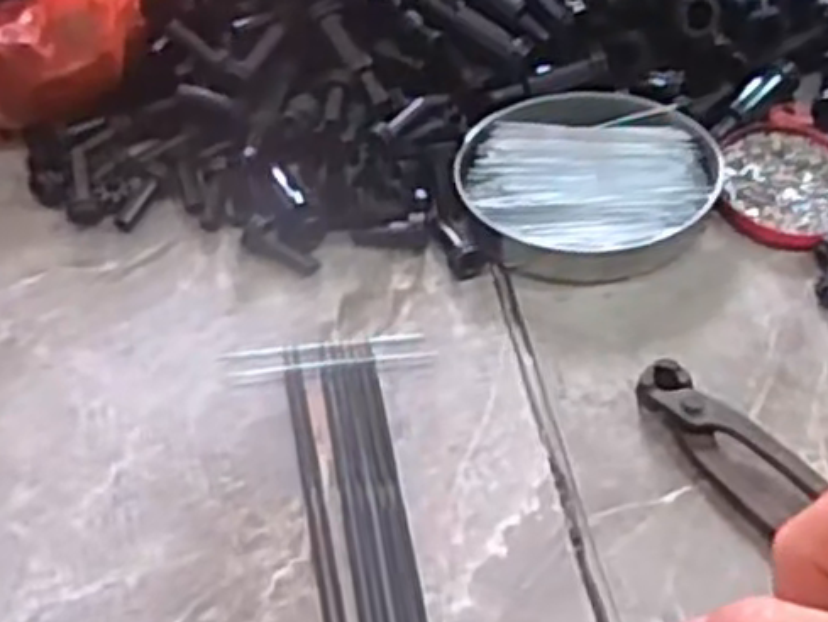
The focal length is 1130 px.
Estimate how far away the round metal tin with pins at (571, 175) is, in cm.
59.0
